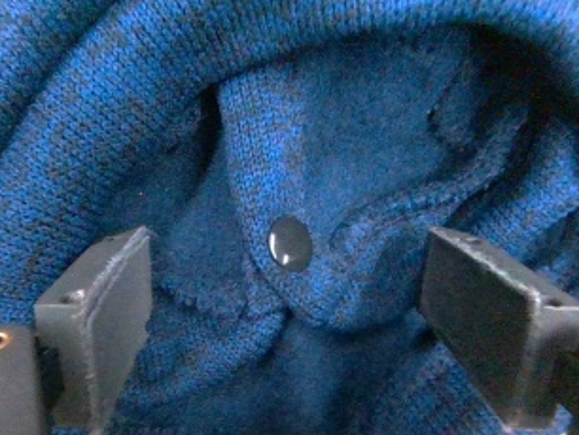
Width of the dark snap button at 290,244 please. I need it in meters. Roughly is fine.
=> About 0.01 m.
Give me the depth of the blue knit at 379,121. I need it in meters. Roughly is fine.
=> Its depth is about 0.11 m.
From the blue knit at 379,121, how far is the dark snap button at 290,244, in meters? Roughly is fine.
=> Best guess: 0.04 m.
